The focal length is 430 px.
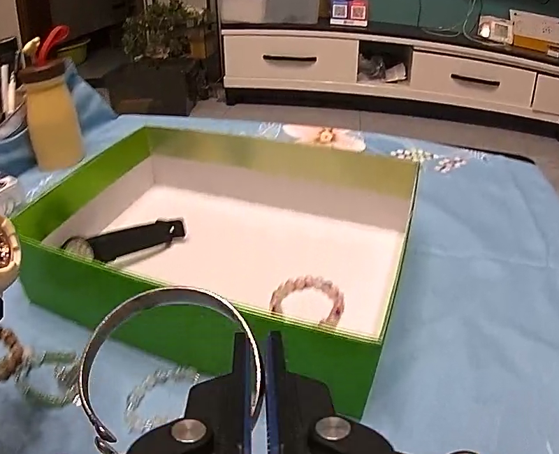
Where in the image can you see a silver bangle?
[156, 319]

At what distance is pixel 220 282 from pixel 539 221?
34.0cm

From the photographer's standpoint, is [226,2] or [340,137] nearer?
[340,137]

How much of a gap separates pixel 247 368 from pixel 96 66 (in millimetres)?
3245

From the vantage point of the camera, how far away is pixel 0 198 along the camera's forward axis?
0.400 m

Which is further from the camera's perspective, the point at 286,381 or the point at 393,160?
the point at 393,160

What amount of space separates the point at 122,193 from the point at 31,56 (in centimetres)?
25.0

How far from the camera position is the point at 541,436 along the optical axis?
0.690 ft

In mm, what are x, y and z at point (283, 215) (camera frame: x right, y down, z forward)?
(4, -11, 407)

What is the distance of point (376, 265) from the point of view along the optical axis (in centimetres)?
34.7

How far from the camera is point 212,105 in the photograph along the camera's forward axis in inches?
77.80

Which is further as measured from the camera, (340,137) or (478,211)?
(340,137)

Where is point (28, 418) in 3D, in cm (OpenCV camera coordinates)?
(-15.9, 12.2, 22.0)

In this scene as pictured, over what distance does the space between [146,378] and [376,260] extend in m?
0.205

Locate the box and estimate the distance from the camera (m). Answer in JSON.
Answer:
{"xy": [198, 333], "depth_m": 0.233}

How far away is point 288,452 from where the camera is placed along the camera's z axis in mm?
74

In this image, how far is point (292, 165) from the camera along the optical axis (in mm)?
388

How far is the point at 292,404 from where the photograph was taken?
0.088 metres

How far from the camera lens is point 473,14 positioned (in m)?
1.789
